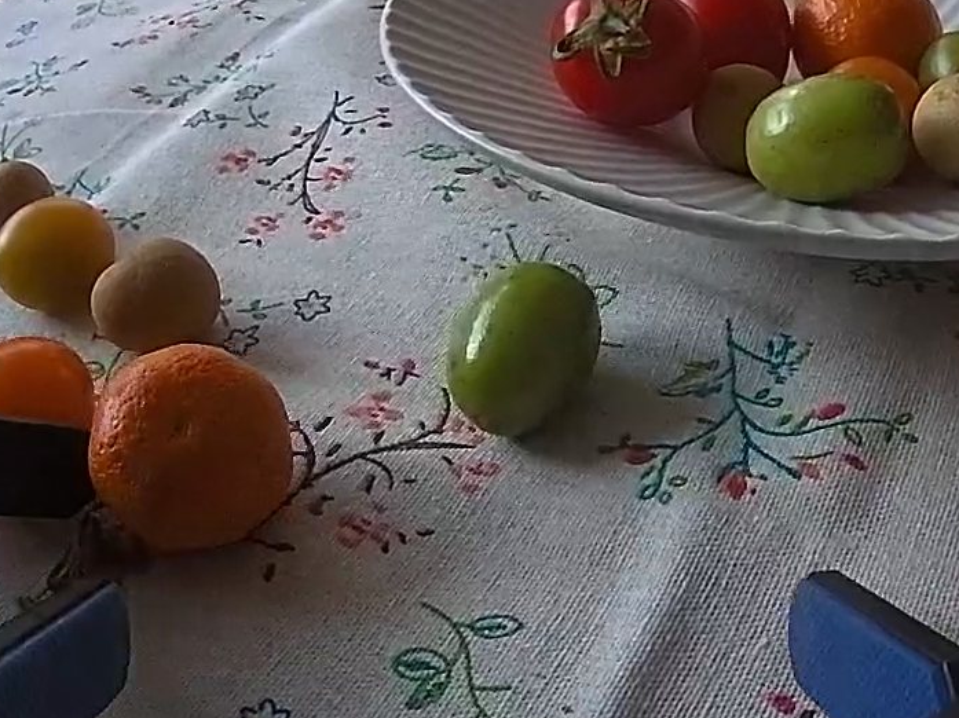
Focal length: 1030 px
Looking at the front of a transparency of this image, is the green fruit at (531, 333) on the right or left of the tan round fruit at (157, 296)? Right.
Suppose the robot spins its wrist half a turn around the camera's viewing axis. Would the green fruit at (531, 333) then appear left or right of the tan round fruit at (157, 296)? Left.
